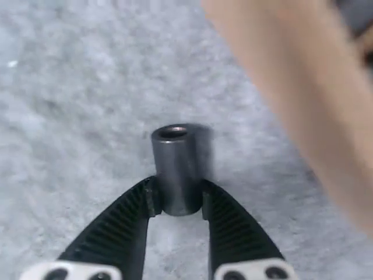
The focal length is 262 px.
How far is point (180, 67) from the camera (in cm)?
10.2
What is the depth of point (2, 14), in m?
0.09
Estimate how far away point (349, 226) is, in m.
0.14
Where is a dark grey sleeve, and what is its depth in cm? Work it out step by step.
Location: (175, 165)
Edge pixels: (173, 125), (182, 215)
Apparent size = sqrt((182 - 173)**2 + (215 - 125)**2) = 90 px
Physical size ~ 3.9 cm
Depth = focal length * physical size / apparent size = 262 * 3.9 / 90 = 11.4 cm
